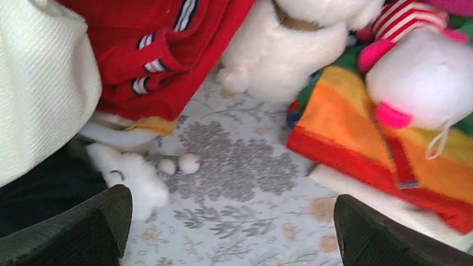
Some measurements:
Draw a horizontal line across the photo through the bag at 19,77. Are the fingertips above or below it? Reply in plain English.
The fingertips appear below the bag at 19,77 in the photo.

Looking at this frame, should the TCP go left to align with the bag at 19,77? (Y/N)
Y.

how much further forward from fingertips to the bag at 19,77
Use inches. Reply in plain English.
For the fingertips to be even with the bag at 19,77, the arm must advance 3.8 in.

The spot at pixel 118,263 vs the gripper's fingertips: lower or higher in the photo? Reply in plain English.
The spot at pixel 118,263 is lower in the photo.

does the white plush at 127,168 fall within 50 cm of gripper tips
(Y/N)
Y.

